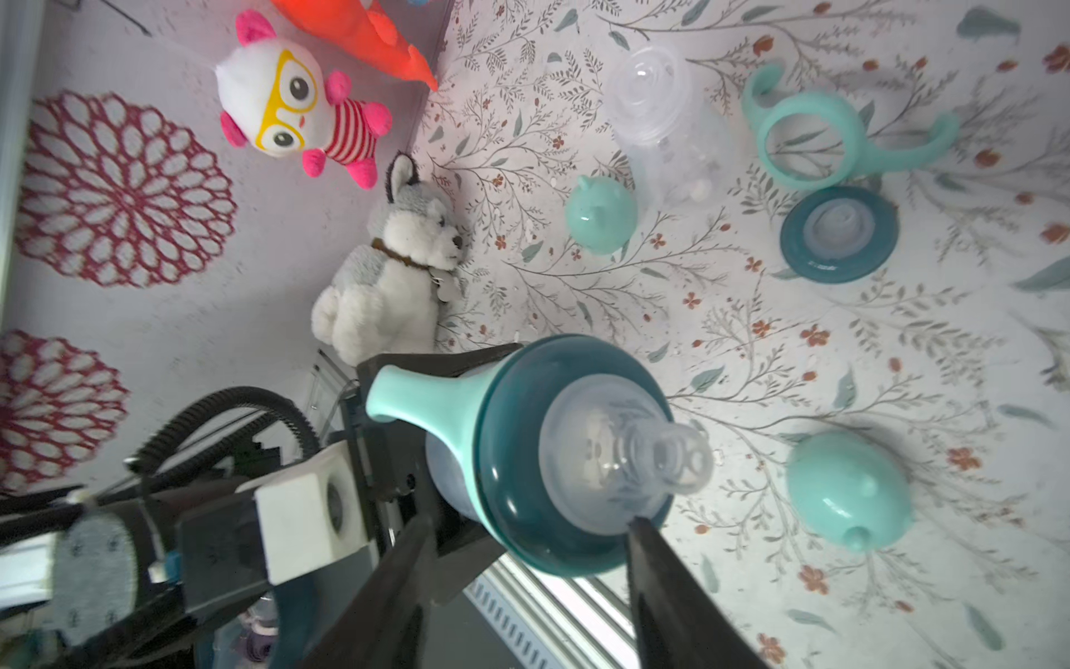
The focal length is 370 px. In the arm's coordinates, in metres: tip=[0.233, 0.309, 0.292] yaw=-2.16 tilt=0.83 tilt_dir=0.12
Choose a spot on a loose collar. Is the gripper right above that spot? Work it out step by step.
Loose collar: pixel (836, 235)
Going straight down, the gripper lands at: (720, 430)
Offset right in the image: about 0.086 m
Offset up in the image: about 0.133 m
Image right, in the arm's axes = (cos(yaw), sin(yaw)) = (cos(-2.16), sin(-2.16)) = (-0.556, -0.831)
Image up, in the arm's axes = (-sin(yaw), cos(yaw)) = (0.831, -0.556)
Move = offset right * image right + offset up * image up = 0.086 * (-0.556, -0.831) + 0.133 * (0.831, -0.556) = (0.063, -0.145) m
Target = tip + move = (0.233, 0.309) + (0.063, -0.145) = (0.296, 0.164) m
Distance to move = sqrt(0.063^2 + (-0.145)^2) = 0.158 m
Lined up (within 0.02 m)? 0.158 >= 0.02, so no
